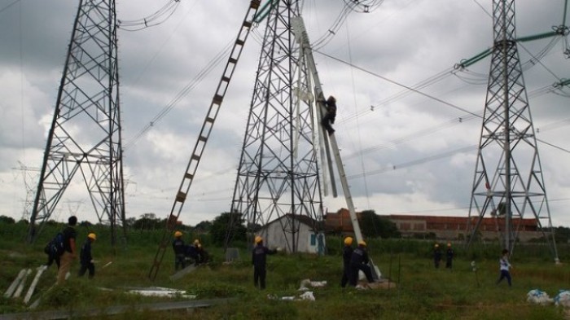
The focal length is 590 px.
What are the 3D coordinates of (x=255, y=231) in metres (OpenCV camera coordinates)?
(-1.89, 4.56, 37.34)

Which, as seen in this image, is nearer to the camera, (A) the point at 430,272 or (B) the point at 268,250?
(B) the point at 268,250

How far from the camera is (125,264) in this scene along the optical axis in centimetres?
2411

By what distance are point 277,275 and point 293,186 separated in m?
13.1

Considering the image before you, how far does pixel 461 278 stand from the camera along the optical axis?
24969 mm

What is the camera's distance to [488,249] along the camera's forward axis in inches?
1674

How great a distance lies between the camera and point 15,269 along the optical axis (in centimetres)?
1788

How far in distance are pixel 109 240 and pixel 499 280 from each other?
23.5m

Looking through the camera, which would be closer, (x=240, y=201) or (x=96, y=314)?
(x=96, y=314)

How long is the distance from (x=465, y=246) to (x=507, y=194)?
793cm

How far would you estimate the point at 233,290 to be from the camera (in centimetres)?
1367

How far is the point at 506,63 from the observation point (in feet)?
124

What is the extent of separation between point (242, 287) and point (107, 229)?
24.5 meters

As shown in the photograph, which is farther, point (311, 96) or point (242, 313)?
point (311, 96)

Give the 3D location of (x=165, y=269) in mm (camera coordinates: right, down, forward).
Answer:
(-4998, 4572, 24594)

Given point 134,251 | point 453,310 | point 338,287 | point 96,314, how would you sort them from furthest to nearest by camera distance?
point 134,251 → point 338,287 → point 453,310 → point 96,314

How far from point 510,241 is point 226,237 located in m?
18.0

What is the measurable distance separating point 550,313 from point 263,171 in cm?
2463

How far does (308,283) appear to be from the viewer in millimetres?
17344

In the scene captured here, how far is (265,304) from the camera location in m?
11.7

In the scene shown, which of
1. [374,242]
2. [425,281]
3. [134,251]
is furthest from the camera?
[374,242]

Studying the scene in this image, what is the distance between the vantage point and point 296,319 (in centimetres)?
1065

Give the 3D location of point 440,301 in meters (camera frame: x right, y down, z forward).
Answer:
(3.58, 3.27, 13.54)
